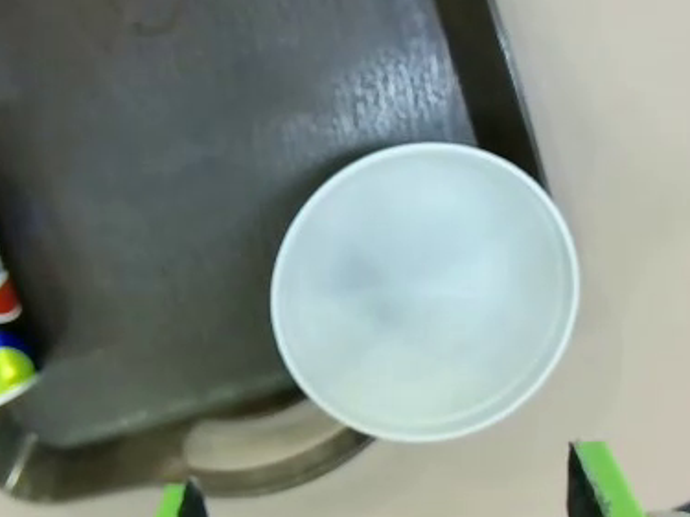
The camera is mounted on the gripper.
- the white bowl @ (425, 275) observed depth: 0.29 m
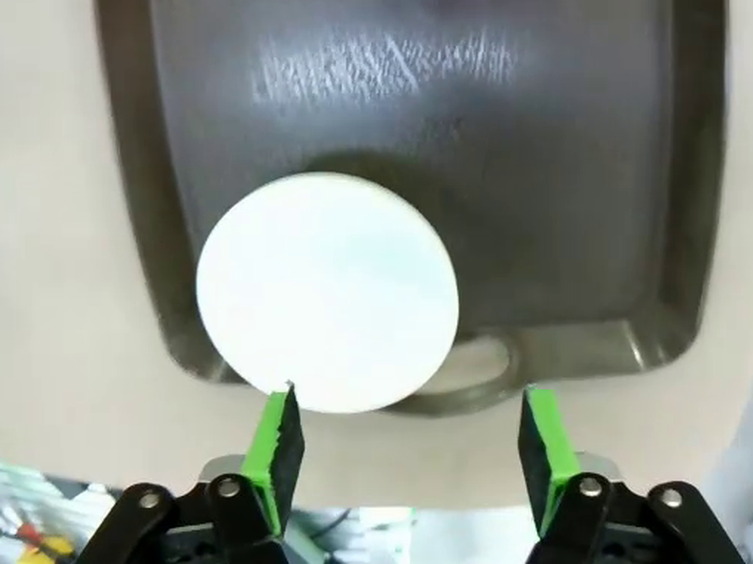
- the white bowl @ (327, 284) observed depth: 0.22 m
